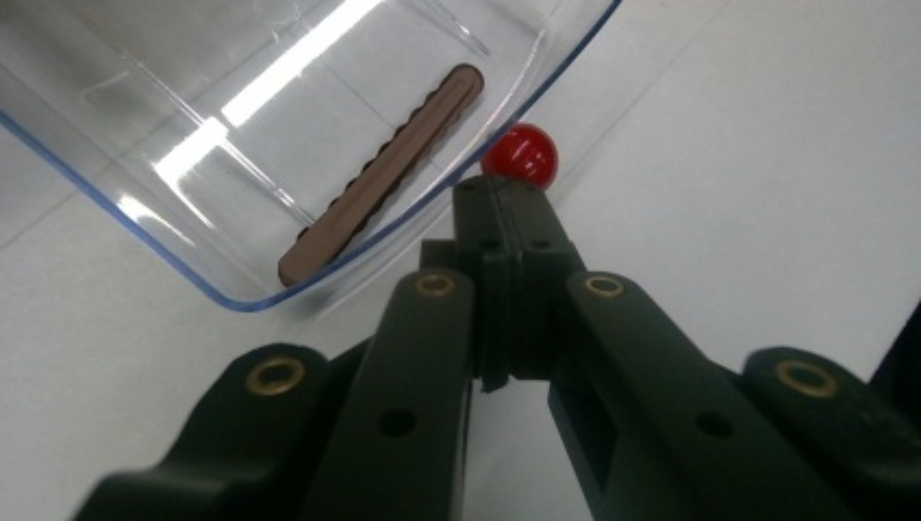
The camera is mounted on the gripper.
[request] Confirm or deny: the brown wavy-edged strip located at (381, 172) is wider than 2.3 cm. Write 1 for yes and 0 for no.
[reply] 0
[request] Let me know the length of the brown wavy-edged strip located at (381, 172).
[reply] about 8.3 cm
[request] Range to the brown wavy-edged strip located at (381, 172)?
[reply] about 13.0 cm
